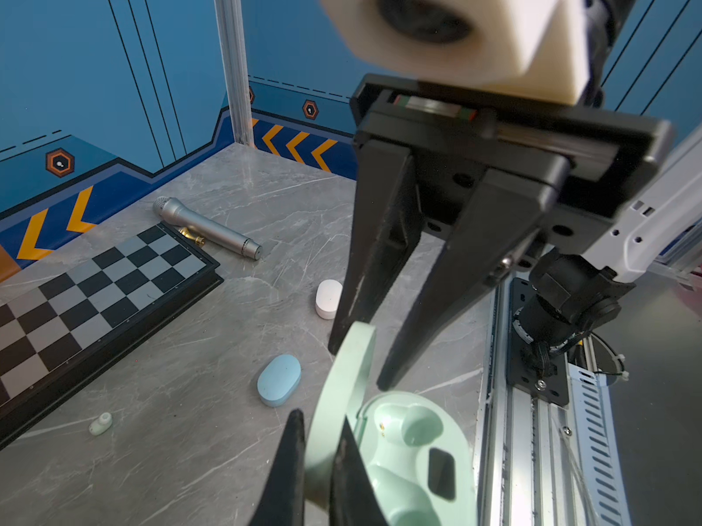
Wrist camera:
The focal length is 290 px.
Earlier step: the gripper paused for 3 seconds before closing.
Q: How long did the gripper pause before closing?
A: 3 seconds
Q: Need depth of the slim metal microphone seen at (207, 228) from the camera. (Unit: m) Just the number.
A: 0.506
Q: What margin of depth does point (262, 334) have over the light blue oval plastic case seen at (278, 379) in m? Just the number.
A: 0.066
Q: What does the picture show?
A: Robot grippers work over a grey marbled table holding a checkered board, a microphone and small rounded items, with blue panels behind.
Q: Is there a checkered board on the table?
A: Yes, there is.
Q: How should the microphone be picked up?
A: Gently, around the middle of its handle.
Q: How far apart are the flat black-framed chessboard seen at (66, 328) and the point seen at (101, 423) in real space, point to point in m? Just the number.
A: 0.131
